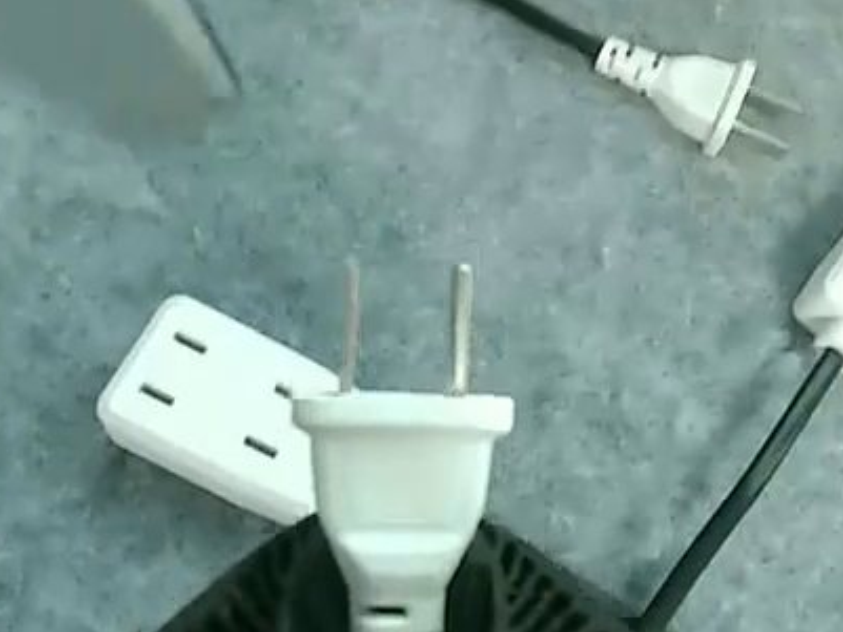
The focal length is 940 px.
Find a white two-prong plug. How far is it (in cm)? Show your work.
Position in the image: (703, 93)
Edges: (688, 136), (702, 55)
Apparent span = √((702 - 688)² + (136 - 55)²) = 82 px
Real span ≈ 2.0 cm
Distance from the camera = focal length · real span / apparent span = 940 · 2.0 / 82 = 22.9 cm
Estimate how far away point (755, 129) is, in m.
0.245
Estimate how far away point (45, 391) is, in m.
0.193
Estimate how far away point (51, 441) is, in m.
0.190
